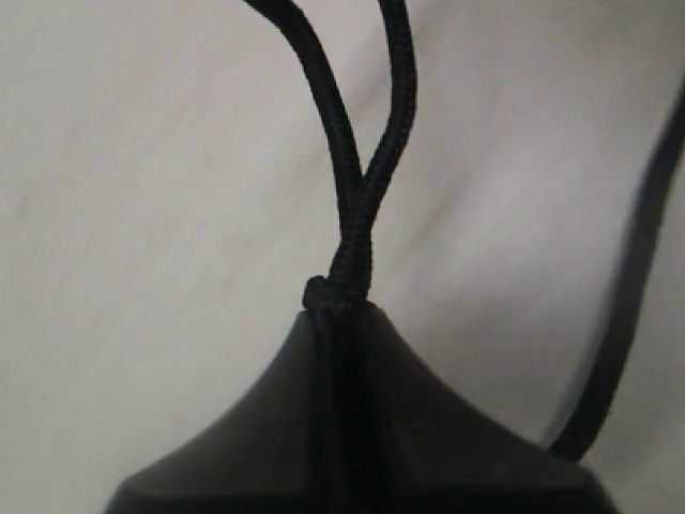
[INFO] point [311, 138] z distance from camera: 9 inches
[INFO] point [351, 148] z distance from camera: 6 inches
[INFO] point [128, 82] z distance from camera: 10 inches
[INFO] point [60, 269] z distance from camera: 10 inches
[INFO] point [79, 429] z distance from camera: 10 inches
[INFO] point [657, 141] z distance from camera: 7 inches
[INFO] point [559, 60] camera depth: 8 inches
